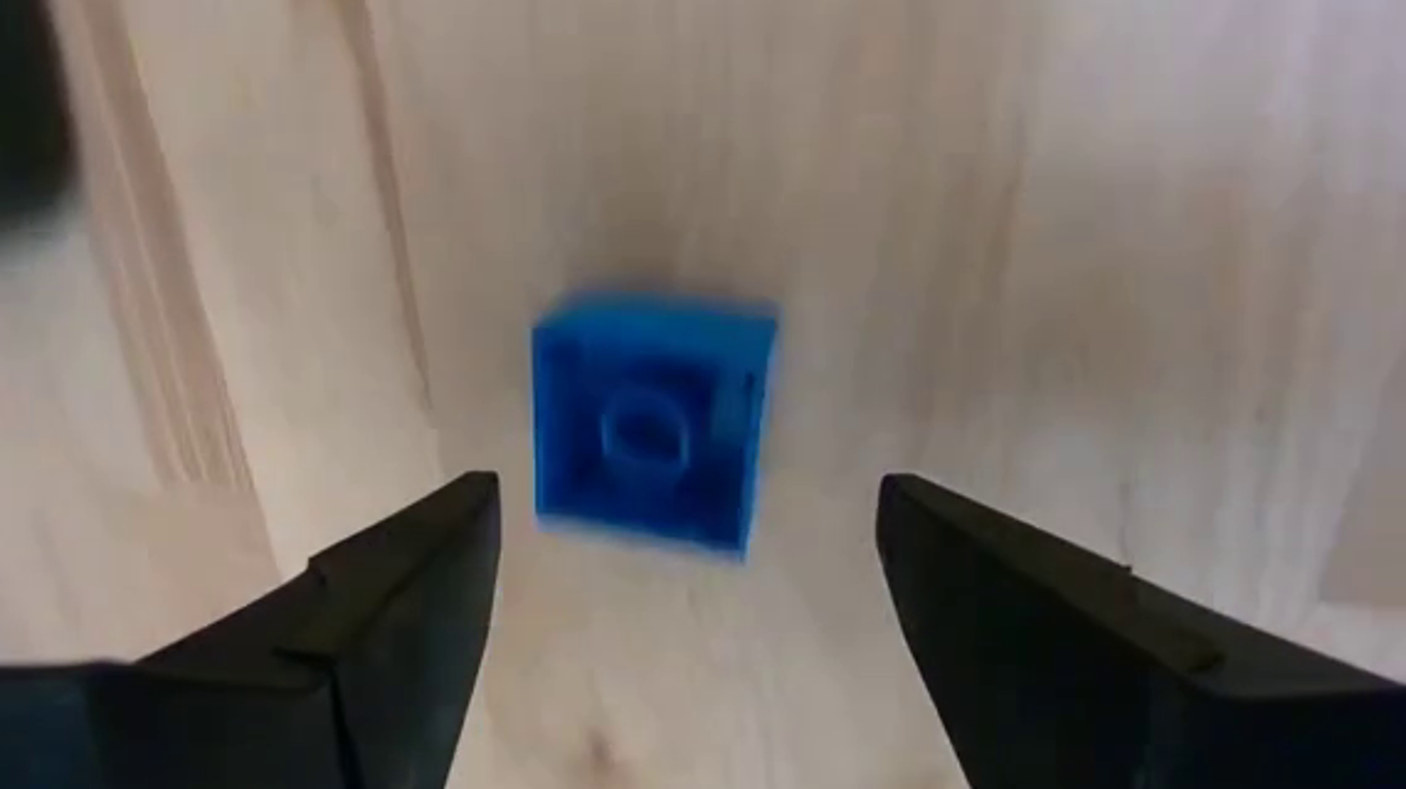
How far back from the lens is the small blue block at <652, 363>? 11.2 cm.
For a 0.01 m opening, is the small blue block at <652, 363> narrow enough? No.
